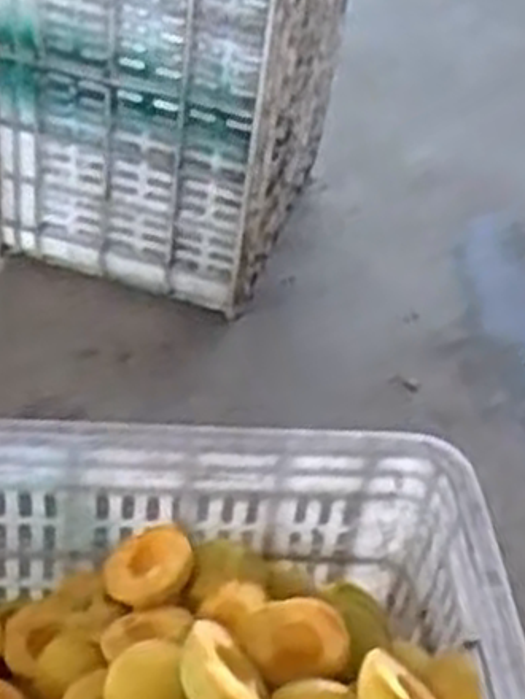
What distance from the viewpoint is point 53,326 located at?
1.279 metres

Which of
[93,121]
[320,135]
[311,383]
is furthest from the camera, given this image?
[320,135]

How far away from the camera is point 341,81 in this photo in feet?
5.327

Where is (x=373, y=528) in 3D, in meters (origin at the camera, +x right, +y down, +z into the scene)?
(0.079, 0.128, 0.880)

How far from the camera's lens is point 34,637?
833 millimetres

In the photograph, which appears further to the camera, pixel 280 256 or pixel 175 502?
pixel 280 256

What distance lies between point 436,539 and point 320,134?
30.40 inches

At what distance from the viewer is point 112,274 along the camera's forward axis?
1.290 metres

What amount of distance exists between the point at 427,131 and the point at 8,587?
91.2cm

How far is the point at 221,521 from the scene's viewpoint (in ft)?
2.830

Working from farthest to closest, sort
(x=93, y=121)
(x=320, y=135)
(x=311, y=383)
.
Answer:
(x=320, y=135) > (x=311, y=383) > (x=93, y=121)

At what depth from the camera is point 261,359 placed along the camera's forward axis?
1302mm

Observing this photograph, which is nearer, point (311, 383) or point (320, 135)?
point (311, 383)

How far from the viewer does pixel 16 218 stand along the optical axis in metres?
1.256

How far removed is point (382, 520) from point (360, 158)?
74.6 centimetres

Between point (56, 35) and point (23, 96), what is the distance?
0.251ft

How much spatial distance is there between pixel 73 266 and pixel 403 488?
554 millimetres

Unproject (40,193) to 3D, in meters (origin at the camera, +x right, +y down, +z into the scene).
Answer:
(-0.223, -0.157, 1.239)

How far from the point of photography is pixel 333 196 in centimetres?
148.2

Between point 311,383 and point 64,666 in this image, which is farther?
point 311,383

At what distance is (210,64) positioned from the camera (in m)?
1.110

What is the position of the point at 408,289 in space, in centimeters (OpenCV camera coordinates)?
(16.5, -6.8, 140.8)

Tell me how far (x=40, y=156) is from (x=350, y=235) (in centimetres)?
40.7
